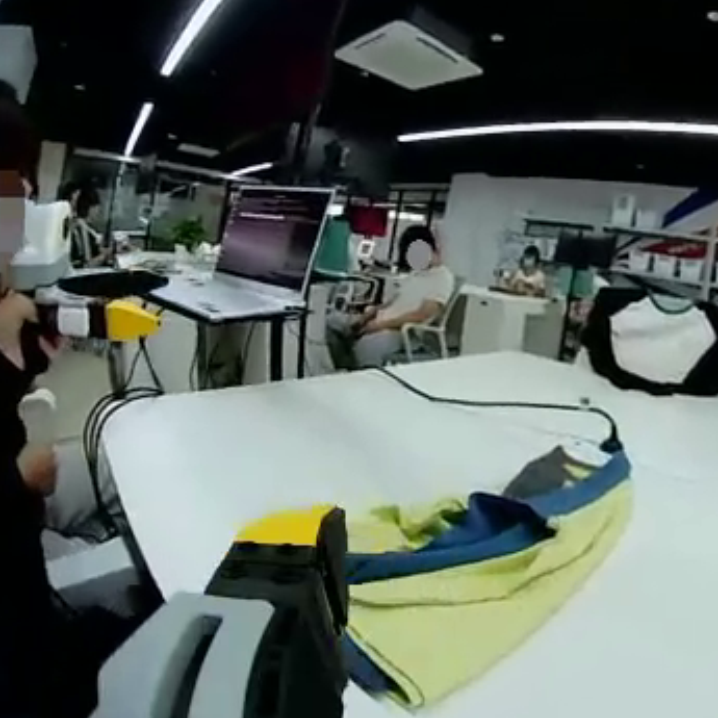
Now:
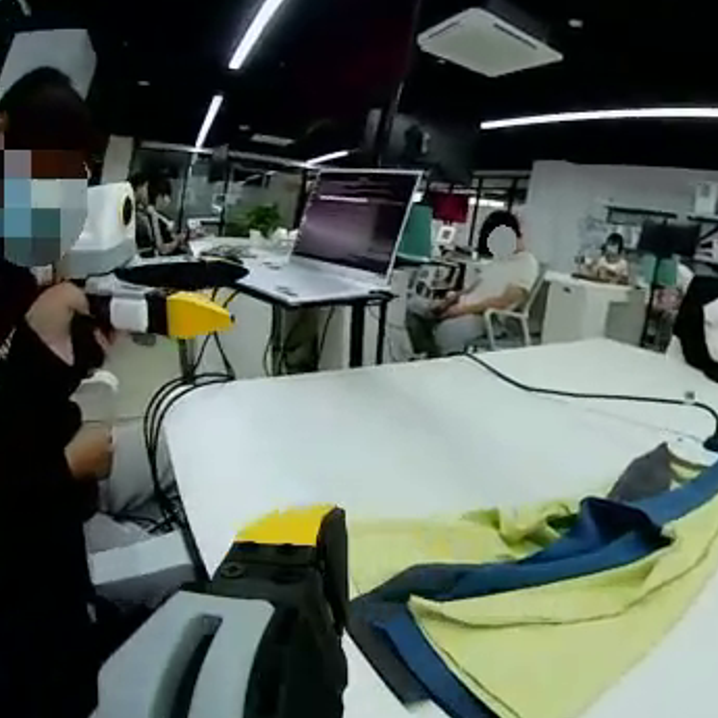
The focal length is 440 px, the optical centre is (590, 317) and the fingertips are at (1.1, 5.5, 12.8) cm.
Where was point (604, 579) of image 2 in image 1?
[492, 566]
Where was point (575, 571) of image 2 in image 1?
[465, 558]
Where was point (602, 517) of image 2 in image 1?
[492, 511]
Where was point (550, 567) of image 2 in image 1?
[442, 554]
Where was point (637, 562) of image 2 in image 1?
[523, 551]
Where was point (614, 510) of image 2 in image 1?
[504, 505]
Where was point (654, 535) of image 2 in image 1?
[540, 527]
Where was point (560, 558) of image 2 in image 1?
[451, 547]
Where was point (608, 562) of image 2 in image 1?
[495, 551]
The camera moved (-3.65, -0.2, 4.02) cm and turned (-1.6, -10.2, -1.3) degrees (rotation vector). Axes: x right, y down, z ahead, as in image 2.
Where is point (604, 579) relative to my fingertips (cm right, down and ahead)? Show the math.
Match in image 1: (492, 566)
Lens distortion: too large to triangulate
Estimated depth ≈ 28.0 cm
Right of the camera ≈ 1.0 cm
Down from the camera ≈ 19.2 cm
From the fingertips = (right, down, depth) - fingertips = (1.0, 19.2, 28.0) - (1.1, 5.5, 12.8) = (-0.1, 13.7, 15.2) cm
Between the fingers? no
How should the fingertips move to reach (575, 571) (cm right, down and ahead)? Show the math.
Match in image 1: (465, 558)
Lens distortion: too large to triangulate
Estimated depth ≈ 27.7 cm
Right of the camera ≈ -1.1 cm
Down from the camera ≈ 18.2 cm
From the fingertips = (right, down, depth) - fingertips = (-1.1, 18.2, 27.7) - (1.1, 5.5, 12.8) = (-2.2, 12.7, 14.9) cm
Between the fingers? no
